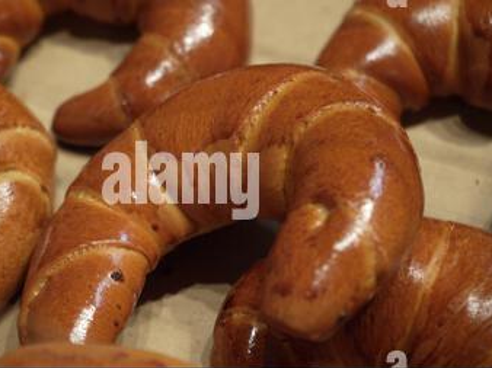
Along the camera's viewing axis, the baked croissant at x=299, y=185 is 41.9 cm out.
